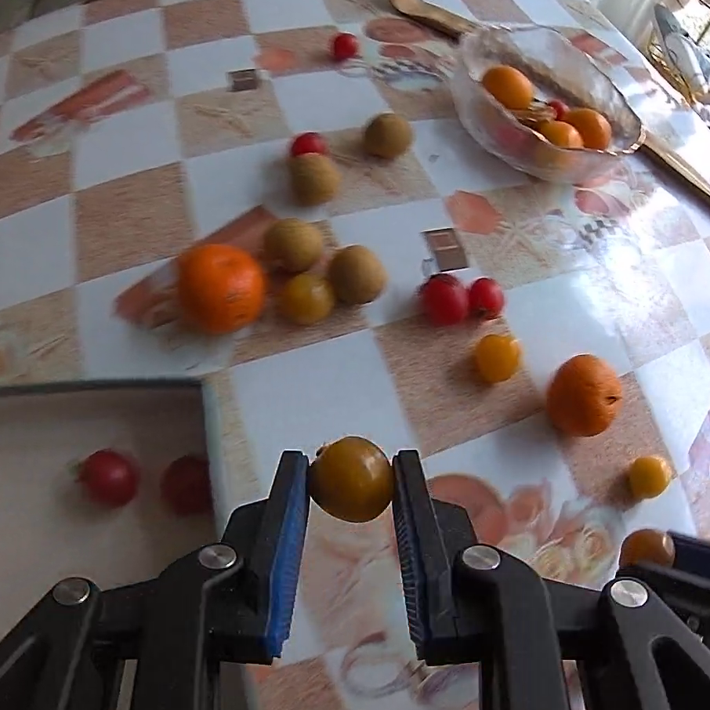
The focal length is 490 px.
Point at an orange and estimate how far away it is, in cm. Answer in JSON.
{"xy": [218, 277], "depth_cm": 18.6}
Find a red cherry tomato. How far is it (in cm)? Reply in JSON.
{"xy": [109, 476], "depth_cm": 15.9}
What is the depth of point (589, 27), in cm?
37.4
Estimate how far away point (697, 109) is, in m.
1.140
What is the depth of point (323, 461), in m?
0.113
